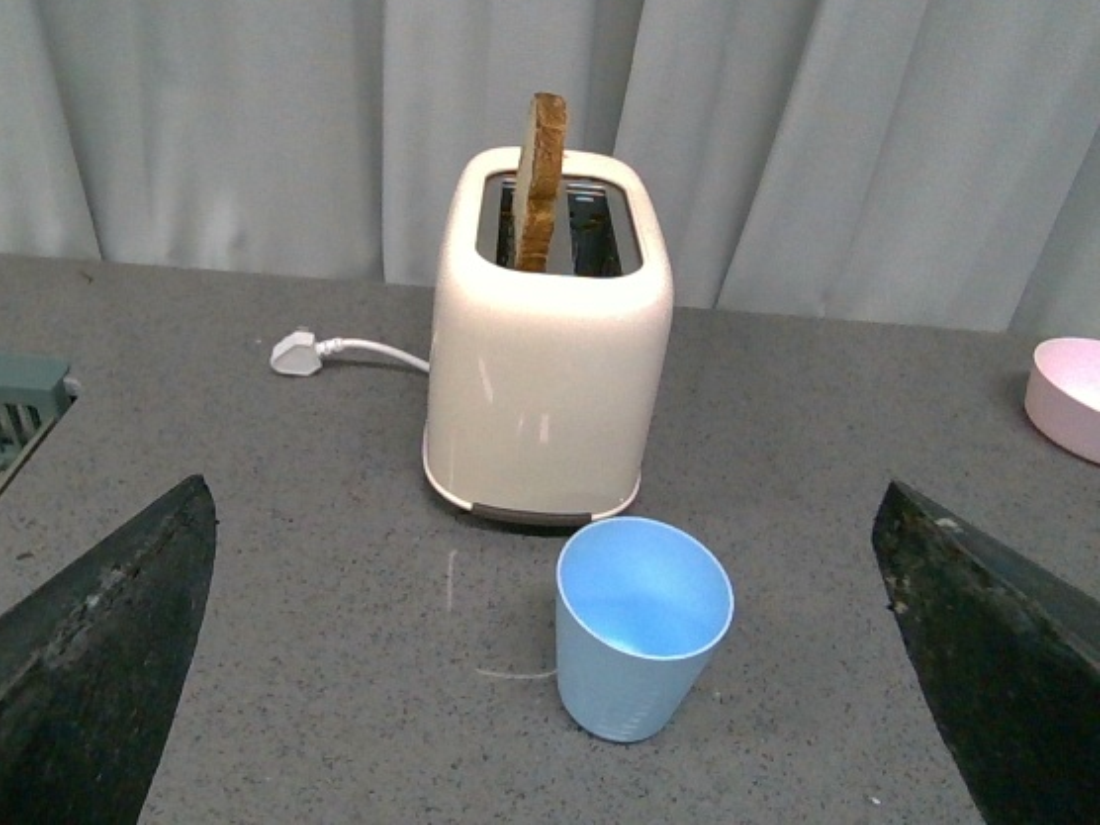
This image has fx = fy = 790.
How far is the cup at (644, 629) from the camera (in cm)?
35.7
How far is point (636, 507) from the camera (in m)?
0.505
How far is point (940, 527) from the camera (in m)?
0.087
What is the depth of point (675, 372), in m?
0.636
